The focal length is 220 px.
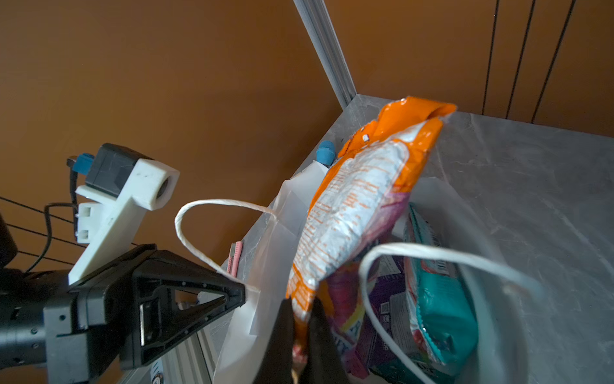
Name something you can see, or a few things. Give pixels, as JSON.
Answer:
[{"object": "teal packet", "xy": [442, 306]}]

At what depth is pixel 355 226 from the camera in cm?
8.0

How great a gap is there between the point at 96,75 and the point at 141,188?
1.117ft

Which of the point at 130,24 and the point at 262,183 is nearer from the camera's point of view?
the point at 130,24

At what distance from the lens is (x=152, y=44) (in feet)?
1.197

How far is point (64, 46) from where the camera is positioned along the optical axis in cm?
30.7

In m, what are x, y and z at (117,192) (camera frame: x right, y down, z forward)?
(-0.133, 0.000, 0.150)

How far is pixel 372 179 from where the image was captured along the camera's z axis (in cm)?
8.2

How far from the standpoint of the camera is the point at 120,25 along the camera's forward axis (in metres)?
0.333

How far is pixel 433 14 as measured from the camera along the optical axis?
359 millimetres

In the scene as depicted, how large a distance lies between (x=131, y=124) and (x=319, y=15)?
1.499ft

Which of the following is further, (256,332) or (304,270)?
(256,332)

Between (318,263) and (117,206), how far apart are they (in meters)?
0.150

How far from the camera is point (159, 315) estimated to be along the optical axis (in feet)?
0.536

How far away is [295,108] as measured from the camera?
592 millimetres

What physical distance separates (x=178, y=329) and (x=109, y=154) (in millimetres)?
130

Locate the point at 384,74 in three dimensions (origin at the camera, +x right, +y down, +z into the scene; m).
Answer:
(0.189, -0.269, 0.534)

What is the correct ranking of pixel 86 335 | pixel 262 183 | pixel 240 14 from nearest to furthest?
pixel 86 335 < pixel 240 14 < pixel 262 183
